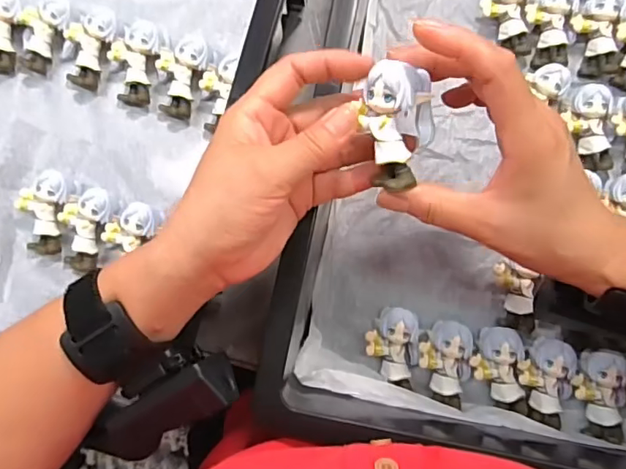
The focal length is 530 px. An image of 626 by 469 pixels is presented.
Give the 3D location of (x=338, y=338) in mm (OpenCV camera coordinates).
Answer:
(20, 80, 407)

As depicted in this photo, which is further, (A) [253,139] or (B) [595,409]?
(B) [595,409]

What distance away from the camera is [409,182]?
26.8 centimetres

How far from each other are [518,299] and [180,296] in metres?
0.246

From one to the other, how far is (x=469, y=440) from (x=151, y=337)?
24.5cm

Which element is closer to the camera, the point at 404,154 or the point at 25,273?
the point at 404,154

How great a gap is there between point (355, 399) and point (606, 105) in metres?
0.279

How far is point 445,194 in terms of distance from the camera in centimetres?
26.6

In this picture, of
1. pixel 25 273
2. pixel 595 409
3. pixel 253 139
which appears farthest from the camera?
pixel 25 273

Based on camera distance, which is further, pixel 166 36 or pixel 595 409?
pixel 166 36

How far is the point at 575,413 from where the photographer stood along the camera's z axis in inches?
14.99

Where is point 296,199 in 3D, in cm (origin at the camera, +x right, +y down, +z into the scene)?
(-0.9, -1.9, 29.0)

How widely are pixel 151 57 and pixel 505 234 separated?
1.001ft

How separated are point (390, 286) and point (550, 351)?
0.121 m

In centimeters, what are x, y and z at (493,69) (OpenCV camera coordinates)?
(8.0, -7.3, 23.2)

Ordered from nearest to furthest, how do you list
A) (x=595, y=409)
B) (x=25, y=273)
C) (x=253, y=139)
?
(x=253, y=139) → (x=595, y=409) → (x=25, y=273)

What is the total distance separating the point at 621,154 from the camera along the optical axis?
0.400 metres

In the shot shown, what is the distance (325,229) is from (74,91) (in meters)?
0.237

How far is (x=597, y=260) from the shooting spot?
0.861 feet

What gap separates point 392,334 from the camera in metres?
0.378

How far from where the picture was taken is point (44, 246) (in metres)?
0.414

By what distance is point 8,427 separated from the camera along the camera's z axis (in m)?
0.264

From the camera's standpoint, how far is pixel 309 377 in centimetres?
36.8
